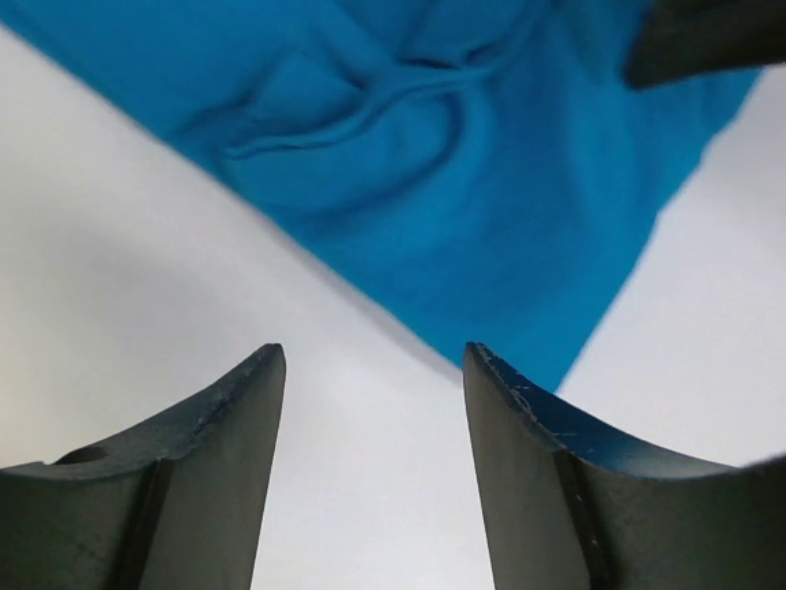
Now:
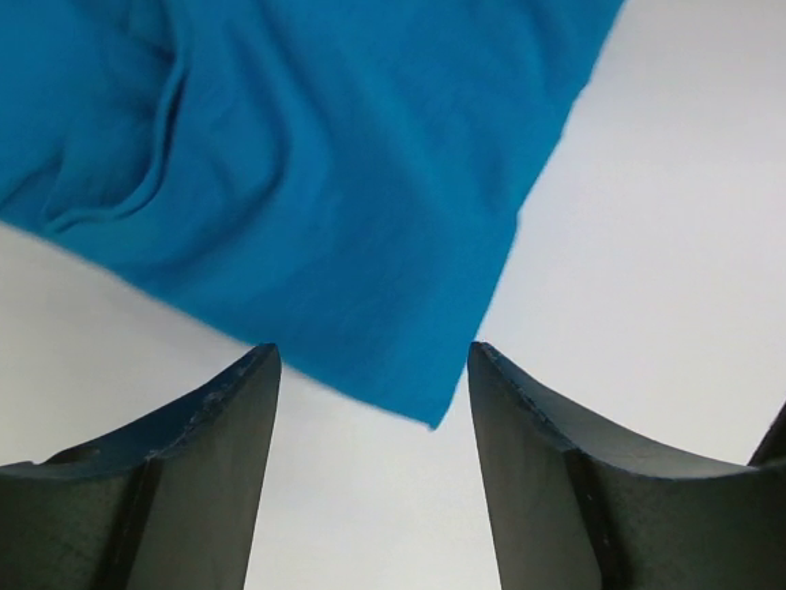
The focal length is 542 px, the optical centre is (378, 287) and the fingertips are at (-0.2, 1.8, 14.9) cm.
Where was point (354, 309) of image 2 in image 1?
[484, 288]
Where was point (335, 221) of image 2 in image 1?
[486, 204]
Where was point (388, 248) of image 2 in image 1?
[529, 237]
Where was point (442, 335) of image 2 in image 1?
[569, 318]
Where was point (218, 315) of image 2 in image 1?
[353, 272]
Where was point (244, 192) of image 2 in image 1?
[408, 161]
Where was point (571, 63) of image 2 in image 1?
[725, 96]
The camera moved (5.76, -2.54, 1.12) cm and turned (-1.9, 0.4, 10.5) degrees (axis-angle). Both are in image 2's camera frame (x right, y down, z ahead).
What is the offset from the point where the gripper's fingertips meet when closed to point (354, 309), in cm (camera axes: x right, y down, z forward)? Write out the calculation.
In image 1: (484, 288)
Lens distortion: small
With the camera's turn undone = (484, 288) rotated by (1.9, -0.4, -10.5) degrees = (477, 251)
Disparity in x = 477 - 354 = 123 px
Pixels from centre = 477 - 378 = 99 px
Depth = (focal length * move right - pixels from centre * move ahead) / disparity = (542 * 5.76 - 99 * 1.12) / 123 = (3121.92 - 110.88) / 123 = 3011.04 / 123 = 24.5 cm
Right of the camera = (x - centre x) * depth / focal length = (354 - 378) * 24.5 / 542 = -1.1 cm
Down from the camera = (y - centre y) * depth / focal length = (309 - 287) * 24.5 / 542 = 1.0 cm
Offset = (right, down, depth) - fingertips = (-1.1, 1.0, 24.5) - (-0.2, 1.8, 14.9) = (-0.9, -0.8, 9.6) cm
Between the fingers? no
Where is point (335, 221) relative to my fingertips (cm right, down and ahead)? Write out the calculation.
In image 1: (486, 204)
Lens distortion: small
With the camera's turn undone = (486, 204) rotated by (1.9, -0.4, -10.5) degrees = (464, 168)
Disparity in x = 464 - 335 = 129 px
Pixels from centre = 464 - 378 = 86 px
Depth = (focal length * move right - pixels from centre * move ahead) / disparity = (542 * 5.76 - 86 * 1.12) / 129 = (3121.92 - 96.32) / 129 = 3025.6 / 129 = 23.5 cm
Right of the camera = (x - centre x) * depth / focal length = (335 - 378) * 23.5 / 542 = -1.9 cm
Down from the camera = (y - centre y) * depth / focal length = (221 - 287) * 23.5 / 542 = -2.9 cm
Offset = (right, down, depth) - fingertips = (-1.9, -2.9, 23.5) - (-0.2, 1.8, 14.9) = (-1.7, -4.7, 8.6) cm
Between the fingers? no
